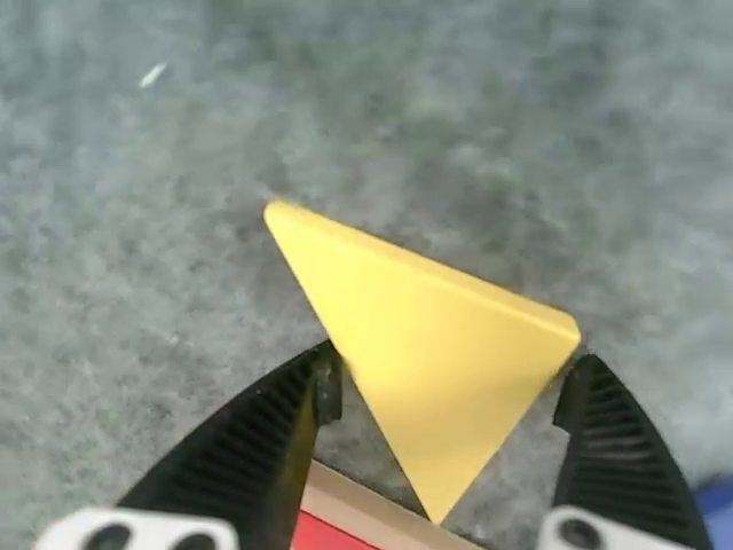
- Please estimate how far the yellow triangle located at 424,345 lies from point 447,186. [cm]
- 3.5 cm
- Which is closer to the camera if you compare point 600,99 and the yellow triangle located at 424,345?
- Point 600,99
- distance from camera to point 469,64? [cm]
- 9.2 cm
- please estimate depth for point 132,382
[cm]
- 13.5 cm
